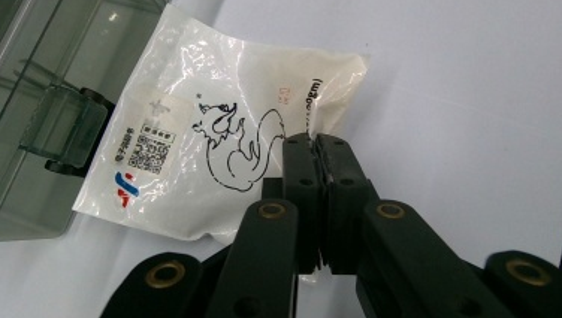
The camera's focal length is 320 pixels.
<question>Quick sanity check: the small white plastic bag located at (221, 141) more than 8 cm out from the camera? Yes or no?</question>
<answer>yes</answer>
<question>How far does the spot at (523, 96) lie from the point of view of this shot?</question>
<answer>11.0 cm</answer>
